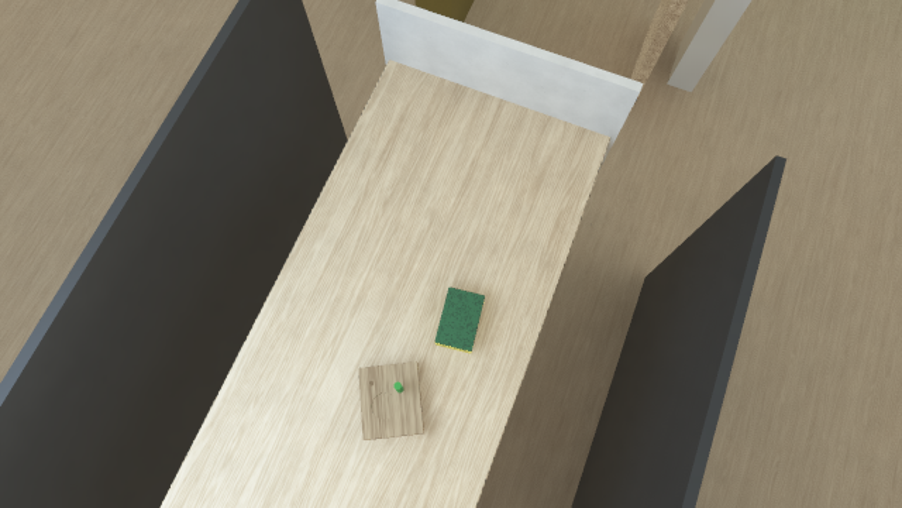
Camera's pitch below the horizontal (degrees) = 72
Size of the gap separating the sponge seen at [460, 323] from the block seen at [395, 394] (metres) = 0.049
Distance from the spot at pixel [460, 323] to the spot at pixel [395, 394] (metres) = 0.175
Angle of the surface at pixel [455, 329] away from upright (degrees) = 90
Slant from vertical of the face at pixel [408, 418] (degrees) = 90
